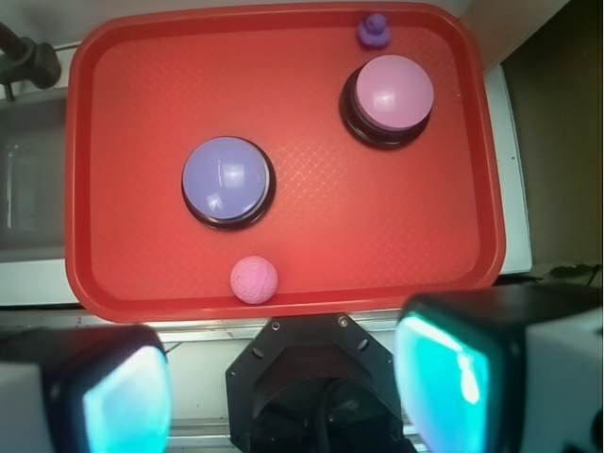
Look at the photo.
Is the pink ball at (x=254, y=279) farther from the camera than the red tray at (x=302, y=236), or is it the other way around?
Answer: red tray
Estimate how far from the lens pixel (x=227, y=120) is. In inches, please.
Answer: 11.7
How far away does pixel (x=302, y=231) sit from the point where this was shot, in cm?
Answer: 29.1
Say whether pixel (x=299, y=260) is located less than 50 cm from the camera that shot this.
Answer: Yes
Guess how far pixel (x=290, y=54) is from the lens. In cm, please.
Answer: 30.5
